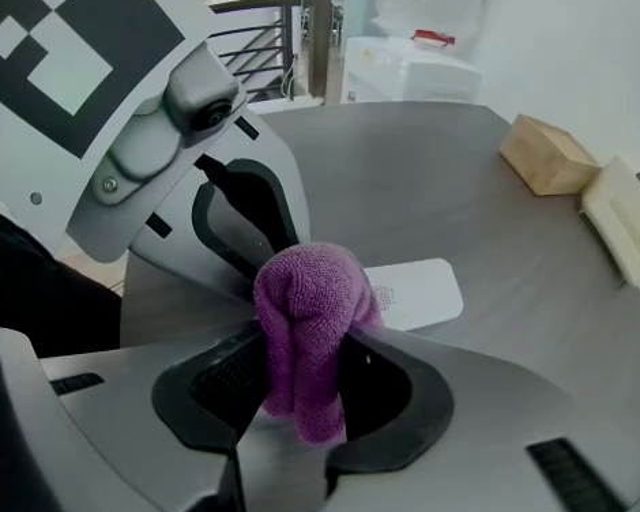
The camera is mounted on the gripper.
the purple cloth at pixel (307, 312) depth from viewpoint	8.9 centimetres
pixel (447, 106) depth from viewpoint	36.3 centimetres
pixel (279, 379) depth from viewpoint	9.6 centimetres
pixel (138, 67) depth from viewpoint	3.0 centimetres
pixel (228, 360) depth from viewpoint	6.9 centimetres
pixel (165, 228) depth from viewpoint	7.9 centimetres
